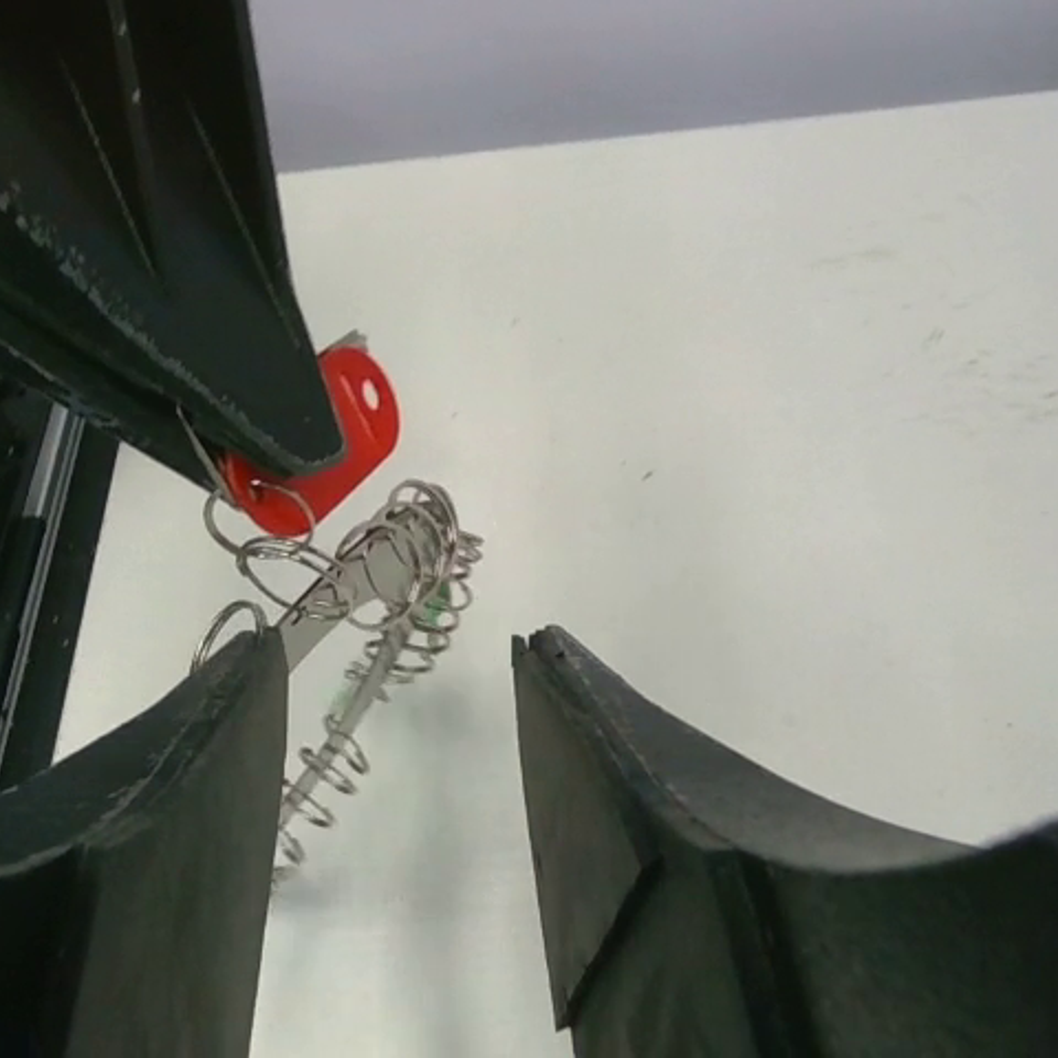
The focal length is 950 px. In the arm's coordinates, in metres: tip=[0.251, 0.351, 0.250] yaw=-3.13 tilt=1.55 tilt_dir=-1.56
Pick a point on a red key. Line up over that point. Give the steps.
Red key: at (362, 402)
Where the gripper would land: (480, 1002)
Offset right in the image ≈ -0.005 m
Offset up in the image ≈ 0.051 m
Image right, in the arm's axes = (cos(yaw), sin(yaw)) = (cos(-3.13), sin(-3.13)) = (-1.000, -0.012)
Image up, in the arm's axes = (-sin(yaw), cos(yaw)) = (0.012, -1.000)
Move = offset right * image right + offset up * image up = -0.005 * (-1.000, -0.012) + 0.051 * (0.012, -1.000) = (0.006, -0.051) m
Target = tip + move = (0.251, 0.351) + (0.006, -0.051) = (0.257, 0.300) m
Distance to move = sqrt(0.006^2 + (-0.051)^2) = 0.051 m
Lined up to begin with (within 0.02 m)? 0.051 >= 0.02, so no
